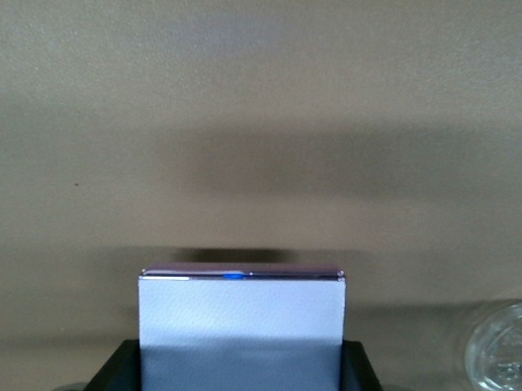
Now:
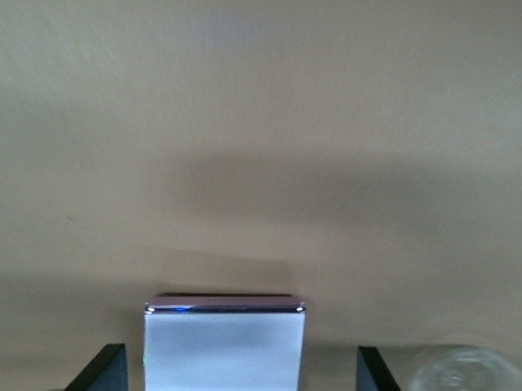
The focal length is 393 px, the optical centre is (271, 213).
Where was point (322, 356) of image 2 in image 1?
[366, 320]
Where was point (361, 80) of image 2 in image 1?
[388, 0]
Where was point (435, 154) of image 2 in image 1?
[481, 80]
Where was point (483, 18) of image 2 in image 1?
out of view
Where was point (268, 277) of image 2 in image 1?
[300, 238]
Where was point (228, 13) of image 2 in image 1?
out of view
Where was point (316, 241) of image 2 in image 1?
[350, 194]
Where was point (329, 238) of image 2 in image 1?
[364, 190]
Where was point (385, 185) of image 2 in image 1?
[425, 123]
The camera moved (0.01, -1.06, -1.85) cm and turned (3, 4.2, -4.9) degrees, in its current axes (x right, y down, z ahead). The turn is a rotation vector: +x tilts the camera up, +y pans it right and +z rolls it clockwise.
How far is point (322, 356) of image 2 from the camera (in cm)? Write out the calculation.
Match in image 1: (366, 320)
Lens distortion: small
With the camera's turn undone = (366, 320) rotated by (-3, -4.2, 4.9) degrees = (327, 347)
Parallax in y = 347 - 356 = -9 px, too small to triangulate
Depth by eye ≈ 20.8 cm
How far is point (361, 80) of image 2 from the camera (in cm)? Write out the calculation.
Match in image 1: (388, 0)
Lens distortion: small
With the camera's turn undone = (388, 0) rotated by (-3, -4.2, 4.9) degrees = (371, 39)
Parallax in y = 39 - 80 = -41 px
Pixels from centre = 39 - 213 = -174 px
Depth = (focal length · move down - pixels from centre · move ahead) / parallax = (393 · (-1.06) - (-174) · (-1.85)) / (-41) = (-416.58 - 321.9) / (-41) = -738.48 / (-41) = 18.0 cm
